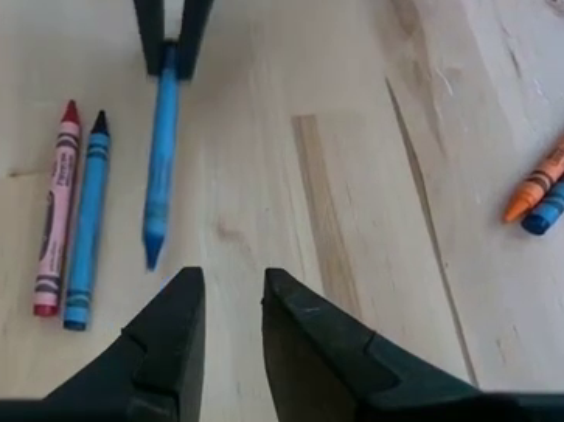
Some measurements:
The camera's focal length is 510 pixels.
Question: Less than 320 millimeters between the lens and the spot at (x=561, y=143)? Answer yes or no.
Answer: yes

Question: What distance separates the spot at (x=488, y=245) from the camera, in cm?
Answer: The camera is 20.5 centimeters from the spot at (x=488, y=245).

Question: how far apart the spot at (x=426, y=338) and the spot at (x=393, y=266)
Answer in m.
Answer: I'd say 0.028 meters.

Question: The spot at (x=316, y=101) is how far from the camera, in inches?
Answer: Approximately 8.7 inches.

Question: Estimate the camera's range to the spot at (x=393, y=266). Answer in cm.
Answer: The camera is 19.8 centimeters from the spot at (x=393, y=266).

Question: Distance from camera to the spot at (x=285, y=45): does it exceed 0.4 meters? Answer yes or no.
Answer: no

